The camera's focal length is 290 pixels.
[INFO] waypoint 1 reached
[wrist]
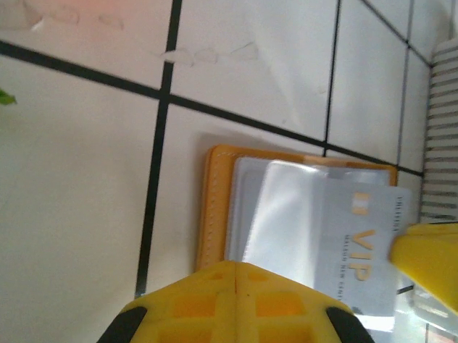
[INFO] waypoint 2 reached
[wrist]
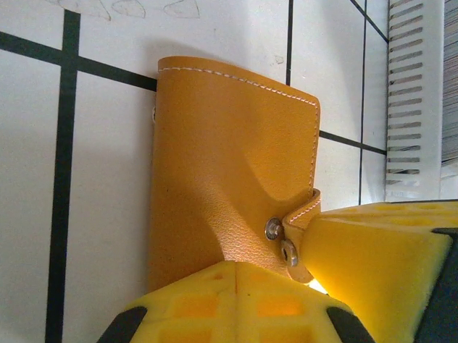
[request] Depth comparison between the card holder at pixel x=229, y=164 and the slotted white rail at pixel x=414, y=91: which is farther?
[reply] slotted white rail
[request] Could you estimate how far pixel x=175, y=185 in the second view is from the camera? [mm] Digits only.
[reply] 84
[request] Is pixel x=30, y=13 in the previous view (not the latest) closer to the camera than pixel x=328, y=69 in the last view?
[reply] Yes
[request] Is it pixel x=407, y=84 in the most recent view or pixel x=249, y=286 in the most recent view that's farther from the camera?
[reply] pixel x=407, y=84 in the most recent view
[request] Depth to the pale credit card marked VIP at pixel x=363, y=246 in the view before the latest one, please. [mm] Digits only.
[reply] 146
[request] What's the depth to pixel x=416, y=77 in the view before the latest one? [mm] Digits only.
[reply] 240
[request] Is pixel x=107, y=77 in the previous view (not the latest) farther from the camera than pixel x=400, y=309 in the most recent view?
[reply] Yes
